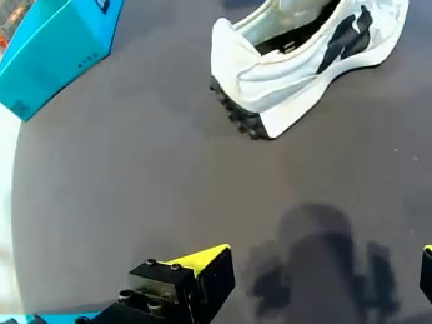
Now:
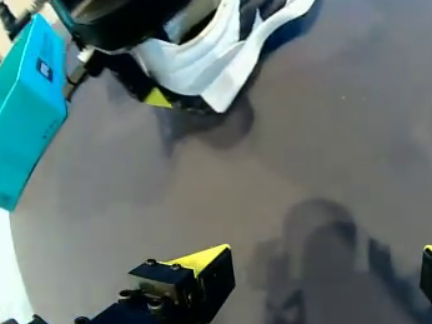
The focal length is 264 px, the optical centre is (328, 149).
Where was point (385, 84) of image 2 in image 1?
out of view
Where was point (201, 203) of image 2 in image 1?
[213, 203]
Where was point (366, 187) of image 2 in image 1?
[384, 250]
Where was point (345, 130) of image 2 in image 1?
[384, 185]
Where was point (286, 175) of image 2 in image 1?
[309, 210]
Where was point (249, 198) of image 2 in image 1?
[263, 218]
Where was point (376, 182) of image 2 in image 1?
[395, 248]
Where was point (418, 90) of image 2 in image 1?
out of view
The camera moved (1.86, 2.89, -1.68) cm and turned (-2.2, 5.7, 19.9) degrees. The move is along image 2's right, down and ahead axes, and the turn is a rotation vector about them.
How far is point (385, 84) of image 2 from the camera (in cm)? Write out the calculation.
Same point in image 1: out of view, so can't triangulate
Depth ≈ 29.7 cm
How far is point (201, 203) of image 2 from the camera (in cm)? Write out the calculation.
Same point in image 1: (213, 203)
Lens distortion: too large to triangulate
Depth ≈ 25.0 cm
